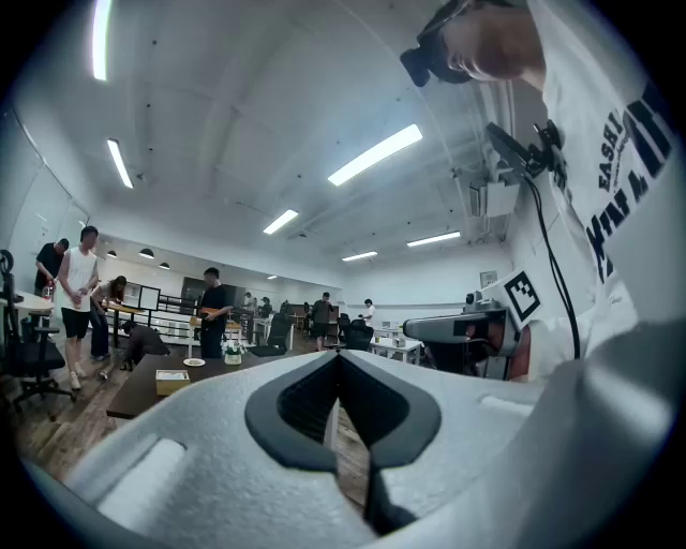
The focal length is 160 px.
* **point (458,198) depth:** 2.8 metres
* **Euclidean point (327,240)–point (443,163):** 3.9 metres
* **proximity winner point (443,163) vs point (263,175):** point (443,163)
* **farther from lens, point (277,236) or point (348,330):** point (277,236)
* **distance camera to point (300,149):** 2.3 metres
